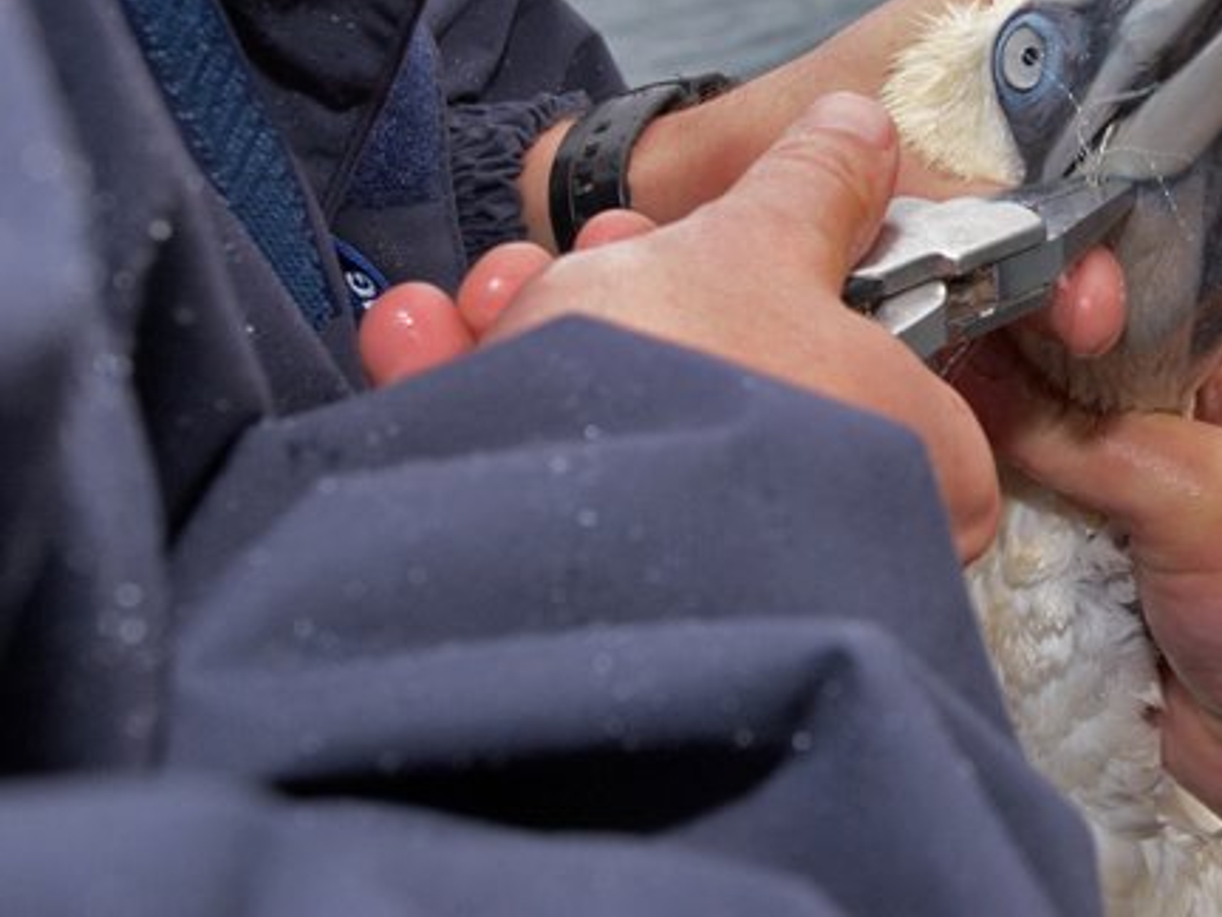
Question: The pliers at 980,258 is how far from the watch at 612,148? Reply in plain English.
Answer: The pliers at 980,258 lies at a distance from the watch at 612,148 of about 24.1 cm.

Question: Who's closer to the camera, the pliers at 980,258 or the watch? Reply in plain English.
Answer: When the pliers at 980,258 and the watch are compared by distance to the camera, the closer is the pliers.

